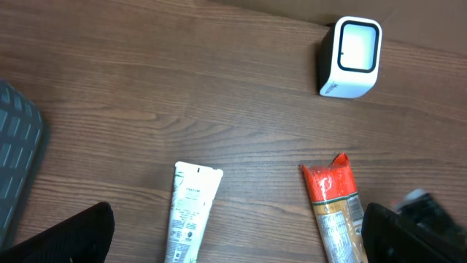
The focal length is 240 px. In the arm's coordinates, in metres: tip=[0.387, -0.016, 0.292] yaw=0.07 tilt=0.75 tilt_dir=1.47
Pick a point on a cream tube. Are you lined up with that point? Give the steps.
Cream tube: pixel (197, 180)
Where the gripper would land, going straight down: (204, 203)
Gap right in the image ≈ -0.013 m
Gap up in the image ≈ 0.035 m
Image right, in the arm's axes = (cos(yaw), sin(yaw)) = (cos(0.07), sin(0.07)) = (0.998, 0.070)
Image up, in the arm's axes = (-sin(yaw), cos(yaw)) = (-0.070, 0.998)
Move = gap right * image right + gap up * image up = -0.013 * (0.998, 0.070) + 0.035 * (-0.070, 0.998) = (-0.015, 0.034) m
New position = tip + move = (0.387, -0.016) + (-0.015, 0.034) = (0.372, 0.018) m
Distance to move = sqrt((-0.015)^2 + 0.034^2) = 0.037 m
Lined up (within 0.02 m)? 0.037 >= 0.02, so no
